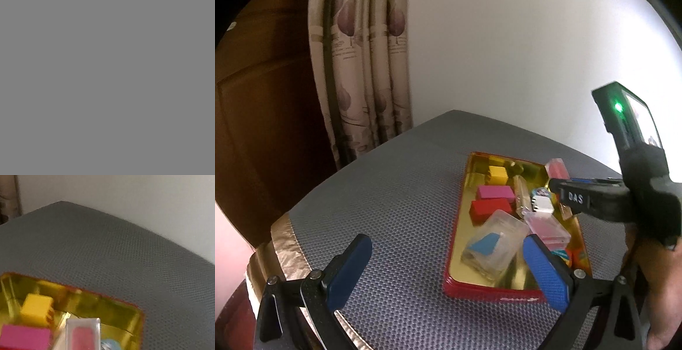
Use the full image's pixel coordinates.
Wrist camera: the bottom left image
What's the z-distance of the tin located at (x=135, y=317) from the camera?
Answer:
Approximately 9.1 inches
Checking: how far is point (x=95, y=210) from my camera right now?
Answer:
Approximately 22.6 inches
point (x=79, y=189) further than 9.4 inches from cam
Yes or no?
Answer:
Yes
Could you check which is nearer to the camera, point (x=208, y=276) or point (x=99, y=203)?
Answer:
Point (x=208, y=276)
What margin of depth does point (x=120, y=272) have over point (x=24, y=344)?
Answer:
Approximately 6.6 inches
